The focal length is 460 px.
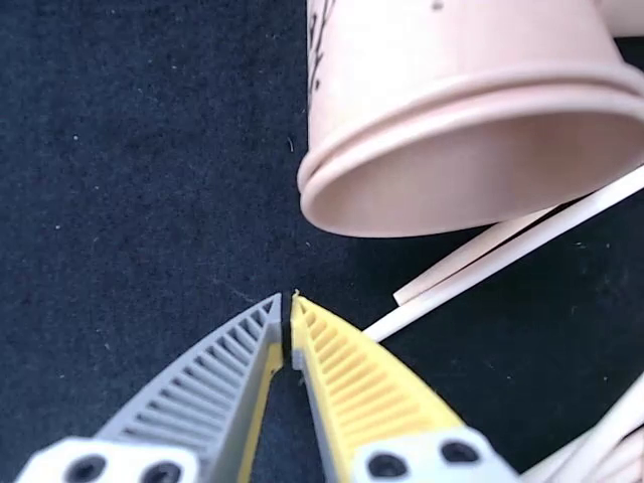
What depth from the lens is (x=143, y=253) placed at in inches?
5.59

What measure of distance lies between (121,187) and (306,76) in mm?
69

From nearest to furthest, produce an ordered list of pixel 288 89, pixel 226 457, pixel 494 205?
pixel 226 457
pixel 494 205
pixel 288 89

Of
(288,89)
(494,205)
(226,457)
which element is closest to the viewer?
(226,457)

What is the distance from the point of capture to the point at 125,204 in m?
0.14

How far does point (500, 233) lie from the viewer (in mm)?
142

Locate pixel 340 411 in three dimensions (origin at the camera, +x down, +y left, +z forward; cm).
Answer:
(3.5, -0.6, 9.1)

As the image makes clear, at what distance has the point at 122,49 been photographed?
14.9 cm

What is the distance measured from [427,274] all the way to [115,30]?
127 mm

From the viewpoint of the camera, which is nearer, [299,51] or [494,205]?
[494,205]

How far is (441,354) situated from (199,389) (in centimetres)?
7.7

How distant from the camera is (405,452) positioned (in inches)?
2.91

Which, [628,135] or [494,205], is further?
[494,205]

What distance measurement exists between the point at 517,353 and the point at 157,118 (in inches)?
5.27

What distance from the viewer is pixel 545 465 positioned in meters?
0.14

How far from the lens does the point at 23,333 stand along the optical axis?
0.14 meters

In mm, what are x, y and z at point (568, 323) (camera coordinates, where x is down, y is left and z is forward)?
(27, -79, 141)

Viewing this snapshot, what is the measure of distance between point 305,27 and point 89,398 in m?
0.13

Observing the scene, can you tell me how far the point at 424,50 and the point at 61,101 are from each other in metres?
0.12

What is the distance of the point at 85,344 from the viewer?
139 mm

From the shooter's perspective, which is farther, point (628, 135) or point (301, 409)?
point (301, 409)

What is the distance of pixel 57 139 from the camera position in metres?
0.15

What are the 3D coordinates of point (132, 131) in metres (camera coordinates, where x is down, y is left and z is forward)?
(-0.033, 0.057, 0.146)
